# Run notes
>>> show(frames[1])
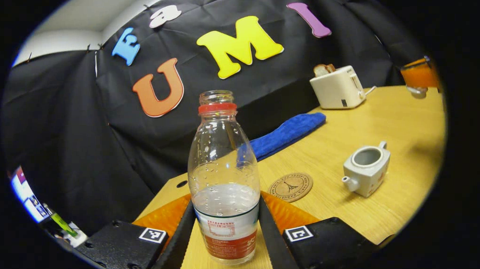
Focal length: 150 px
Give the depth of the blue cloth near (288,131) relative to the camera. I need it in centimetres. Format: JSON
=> {"value_cm": 47.0}
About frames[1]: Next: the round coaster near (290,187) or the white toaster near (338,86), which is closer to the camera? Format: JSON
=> {"value": "round coaster"}
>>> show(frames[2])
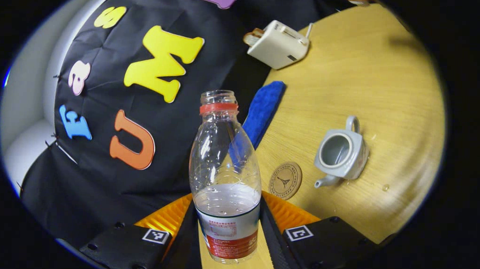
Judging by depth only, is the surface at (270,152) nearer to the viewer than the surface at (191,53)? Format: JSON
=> {"value": true}
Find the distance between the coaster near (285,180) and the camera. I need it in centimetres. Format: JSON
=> {"value_cm": 28.7}
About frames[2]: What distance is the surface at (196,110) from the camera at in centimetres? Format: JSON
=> {"value_cm": 55.7}
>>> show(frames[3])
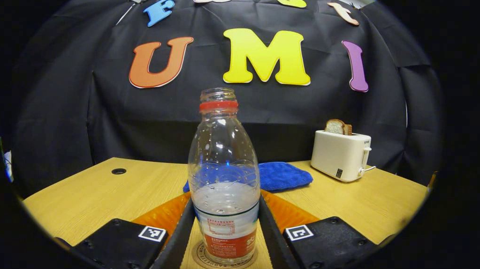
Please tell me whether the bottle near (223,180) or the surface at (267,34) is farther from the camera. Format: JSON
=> {"value": "surface at (267,34)"}
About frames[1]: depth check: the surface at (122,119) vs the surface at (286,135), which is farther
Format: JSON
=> {"value": "surface at (122,119)"}
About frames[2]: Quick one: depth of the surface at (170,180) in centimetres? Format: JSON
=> {"value_cm": 62.0}
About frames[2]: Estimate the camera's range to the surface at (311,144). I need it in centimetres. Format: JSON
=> {"value_cm": 27.6}
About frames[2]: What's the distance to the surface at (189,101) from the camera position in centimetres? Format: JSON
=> {"value_cm": 54.4}
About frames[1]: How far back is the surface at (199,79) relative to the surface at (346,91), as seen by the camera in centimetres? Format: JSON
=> {"value_cm": 20.3}
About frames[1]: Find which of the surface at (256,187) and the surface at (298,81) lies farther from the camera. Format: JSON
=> {"value": "surface at (298,81)"}
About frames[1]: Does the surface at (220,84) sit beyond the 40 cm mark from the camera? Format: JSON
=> {"value": true}
